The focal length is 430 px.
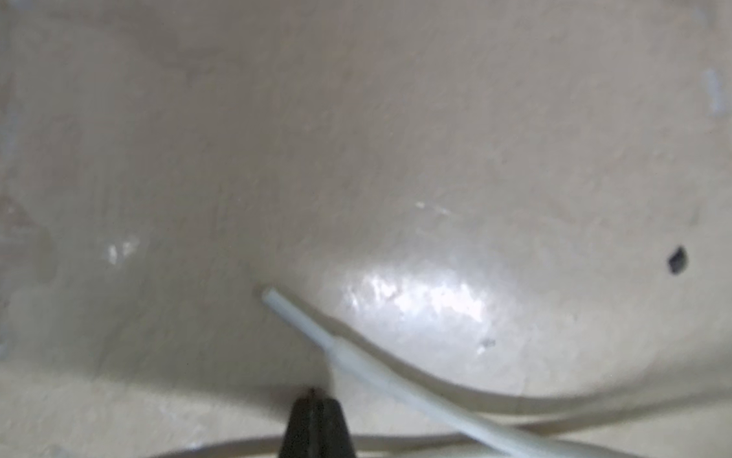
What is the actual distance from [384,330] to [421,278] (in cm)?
1.3

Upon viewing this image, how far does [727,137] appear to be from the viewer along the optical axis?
0.284 ft

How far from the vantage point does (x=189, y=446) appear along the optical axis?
3.97 inches

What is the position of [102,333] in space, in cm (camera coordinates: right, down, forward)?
(-5.3, 1.9, 8.4)

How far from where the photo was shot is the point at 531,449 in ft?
0.370

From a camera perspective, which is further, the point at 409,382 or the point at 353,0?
the point at 409,382

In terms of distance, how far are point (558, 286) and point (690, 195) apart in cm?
2.9

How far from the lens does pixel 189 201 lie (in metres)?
0.074

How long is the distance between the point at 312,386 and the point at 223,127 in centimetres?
5.7

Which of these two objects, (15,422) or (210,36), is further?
(15,422)

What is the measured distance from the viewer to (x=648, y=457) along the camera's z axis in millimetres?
126

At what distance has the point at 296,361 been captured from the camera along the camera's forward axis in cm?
9.4

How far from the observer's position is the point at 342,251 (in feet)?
0.276

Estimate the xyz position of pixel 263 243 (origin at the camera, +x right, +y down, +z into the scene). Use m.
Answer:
(-0.020, 0.002, 0.081)

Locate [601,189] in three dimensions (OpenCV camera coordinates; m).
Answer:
(0.044, -0.008, 0.087)

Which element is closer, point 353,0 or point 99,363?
point 353,0

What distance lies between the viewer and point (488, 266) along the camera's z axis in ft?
0.299

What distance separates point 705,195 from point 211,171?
9.4 centimetres

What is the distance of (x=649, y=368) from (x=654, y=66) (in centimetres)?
6.6

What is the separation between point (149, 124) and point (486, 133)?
0.058 m

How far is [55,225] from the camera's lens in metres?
0.072
